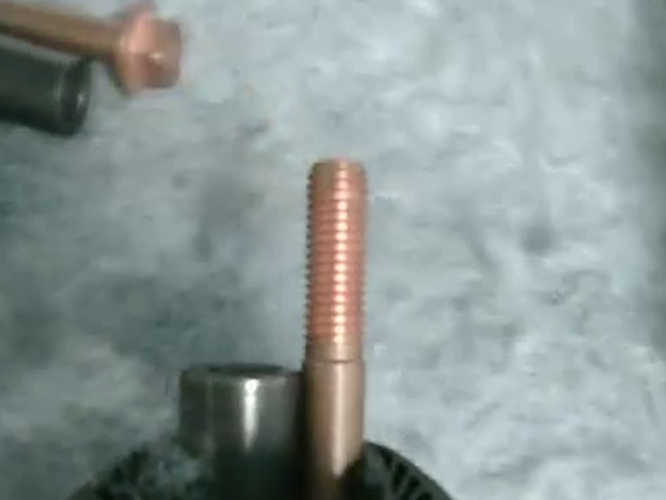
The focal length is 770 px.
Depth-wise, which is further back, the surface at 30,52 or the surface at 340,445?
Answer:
The surface at 30,52.
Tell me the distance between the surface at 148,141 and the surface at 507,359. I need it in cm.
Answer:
9.1 centimeters.
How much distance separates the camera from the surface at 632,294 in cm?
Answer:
17.1 centimeters.
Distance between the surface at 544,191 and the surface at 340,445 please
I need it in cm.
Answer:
8.7 centimeters.
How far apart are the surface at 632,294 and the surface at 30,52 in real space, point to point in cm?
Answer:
13.8 centimeters.
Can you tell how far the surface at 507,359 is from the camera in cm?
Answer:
16.3 centimeters.
